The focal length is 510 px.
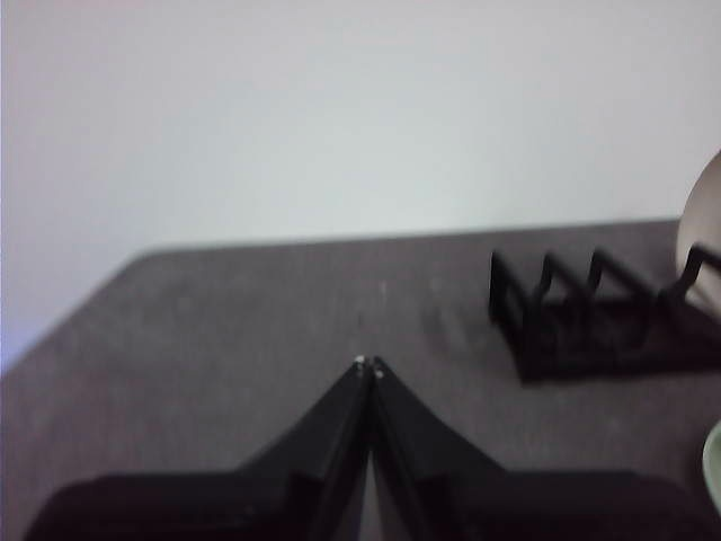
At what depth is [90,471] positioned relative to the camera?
1.216ft

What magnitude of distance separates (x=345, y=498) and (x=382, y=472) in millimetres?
11

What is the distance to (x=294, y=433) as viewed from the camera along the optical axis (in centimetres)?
9.2

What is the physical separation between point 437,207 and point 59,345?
542mm

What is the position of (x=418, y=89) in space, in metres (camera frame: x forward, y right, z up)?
(0.743, 0.072, 0.264)

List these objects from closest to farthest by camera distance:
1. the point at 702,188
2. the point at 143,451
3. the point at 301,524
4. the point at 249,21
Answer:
1. the point at 301,524
2. the point at 143,451
3. the point at 702,188
4. the point at 249,21

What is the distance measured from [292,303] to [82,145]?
41.7cm

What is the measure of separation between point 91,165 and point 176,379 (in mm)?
448

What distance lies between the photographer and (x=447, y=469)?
78 millimetres

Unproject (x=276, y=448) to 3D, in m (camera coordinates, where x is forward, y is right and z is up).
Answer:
(0.087, -0.016, -0.030)

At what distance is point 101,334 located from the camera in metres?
0.565

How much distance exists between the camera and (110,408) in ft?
1.441

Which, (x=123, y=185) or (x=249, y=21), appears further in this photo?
(x=123, y=185)

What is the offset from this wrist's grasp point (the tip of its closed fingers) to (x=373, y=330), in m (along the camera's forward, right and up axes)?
(0.406, 0.005, -0.036)

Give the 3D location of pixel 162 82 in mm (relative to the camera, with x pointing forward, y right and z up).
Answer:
(723, -290, 265)

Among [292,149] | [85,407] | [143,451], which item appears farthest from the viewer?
[292,149]

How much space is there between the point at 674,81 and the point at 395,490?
86.1 centimetres

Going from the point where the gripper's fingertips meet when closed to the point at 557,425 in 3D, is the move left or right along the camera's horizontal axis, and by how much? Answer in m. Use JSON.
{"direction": "right", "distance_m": 0.142}

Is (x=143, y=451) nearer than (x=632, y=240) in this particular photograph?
Yes

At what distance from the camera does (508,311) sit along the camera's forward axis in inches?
18.92

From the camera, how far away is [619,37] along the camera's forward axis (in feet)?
2.392

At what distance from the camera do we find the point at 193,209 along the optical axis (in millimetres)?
790

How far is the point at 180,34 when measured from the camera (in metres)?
0.702

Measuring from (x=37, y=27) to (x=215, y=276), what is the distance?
0.412 meters

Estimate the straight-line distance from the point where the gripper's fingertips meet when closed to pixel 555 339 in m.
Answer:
0.359

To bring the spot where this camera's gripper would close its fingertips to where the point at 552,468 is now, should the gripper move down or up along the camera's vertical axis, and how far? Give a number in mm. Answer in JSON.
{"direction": "down", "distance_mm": 107}
